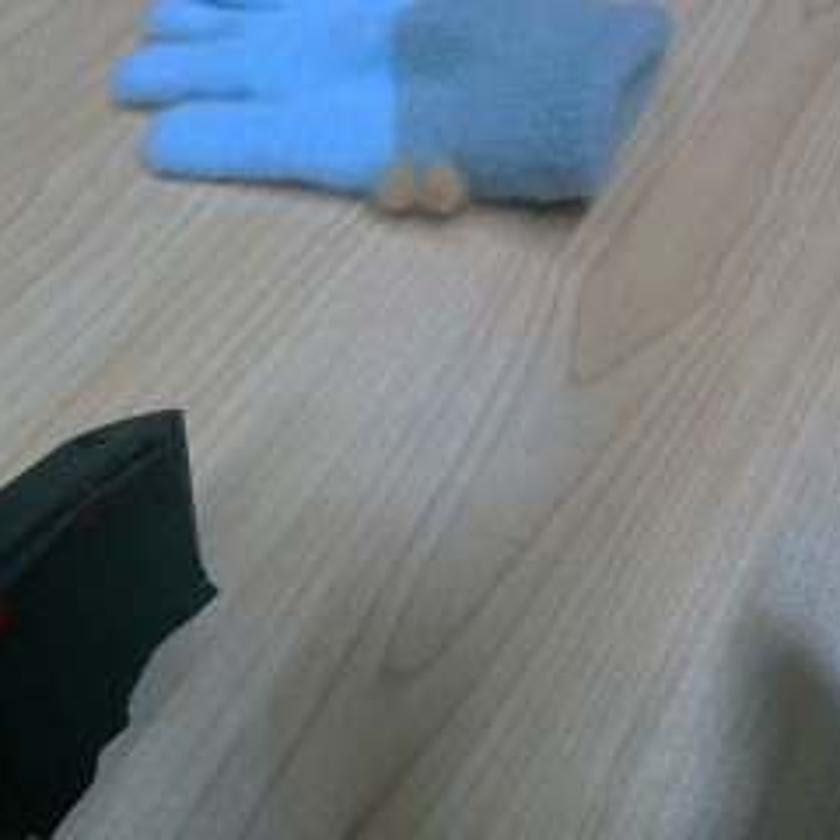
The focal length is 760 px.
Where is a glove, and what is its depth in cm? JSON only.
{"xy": [418, 103], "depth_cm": 15.9}
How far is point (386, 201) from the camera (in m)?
0.159
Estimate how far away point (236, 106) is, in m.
0.171
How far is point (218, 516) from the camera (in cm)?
12.5
